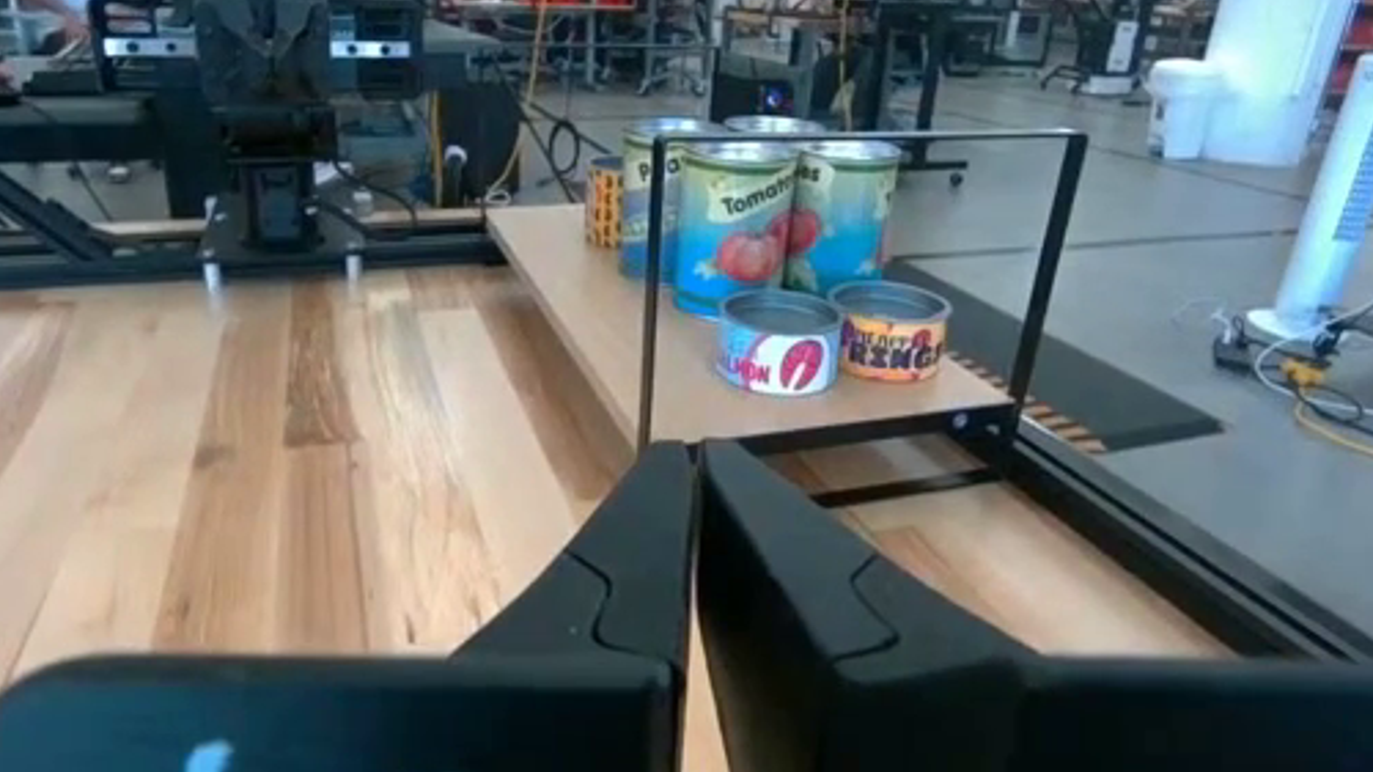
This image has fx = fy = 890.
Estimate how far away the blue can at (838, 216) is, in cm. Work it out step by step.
Actual size ≈ 6.0 cm
Endpoints: (791, 211), (887, 222)
Size in the image = sqrt((887 - 791)^2 + (222 - 211)^2) = 97 px
Distance = focal length * actual size / size in the image = 890 * 6.0 / 97 = 55.1 cm
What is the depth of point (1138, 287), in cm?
312.0
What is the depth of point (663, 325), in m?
0.53
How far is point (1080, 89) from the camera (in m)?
4.50
